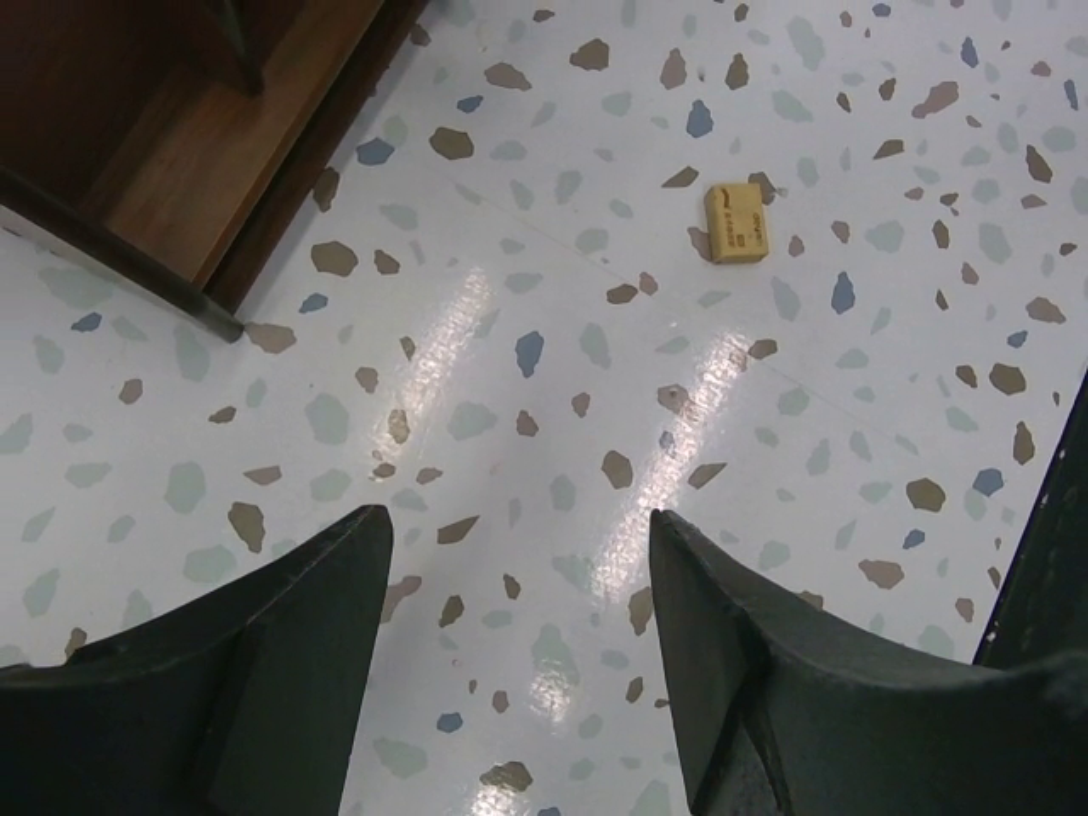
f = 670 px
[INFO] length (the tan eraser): 3.4 centimetres
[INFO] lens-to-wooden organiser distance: 22.2 centimetres
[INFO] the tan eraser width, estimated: 2.4 centimetres
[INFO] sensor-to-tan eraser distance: 28.4 centimetres
